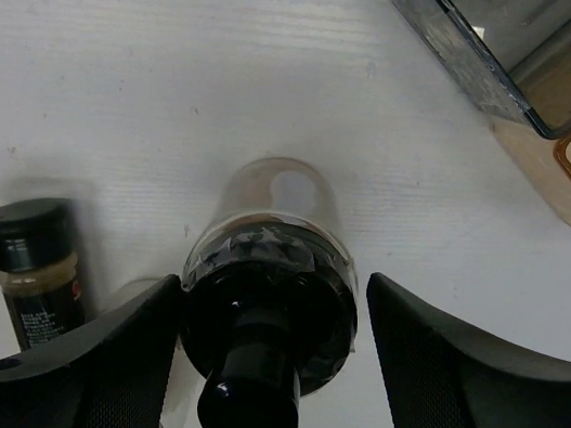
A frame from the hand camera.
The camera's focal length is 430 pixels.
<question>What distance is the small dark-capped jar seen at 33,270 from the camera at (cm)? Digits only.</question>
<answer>20.6</answer>
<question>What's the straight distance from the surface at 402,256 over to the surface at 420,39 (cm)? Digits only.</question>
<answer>11.1</answer>
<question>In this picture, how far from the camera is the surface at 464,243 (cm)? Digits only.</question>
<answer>23.3</answer>
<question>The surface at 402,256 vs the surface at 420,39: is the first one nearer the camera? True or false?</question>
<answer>False</answer>
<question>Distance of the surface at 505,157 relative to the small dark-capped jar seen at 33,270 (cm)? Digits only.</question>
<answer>24.3</answer>
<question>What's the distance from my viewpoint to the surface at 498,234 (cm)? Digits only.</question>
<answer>23.1</answer>
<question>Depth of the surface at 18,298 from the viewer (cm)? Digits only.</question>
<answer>20.8</answer>
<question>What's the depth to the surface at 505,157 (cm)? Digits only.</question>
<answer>21.7</answer>
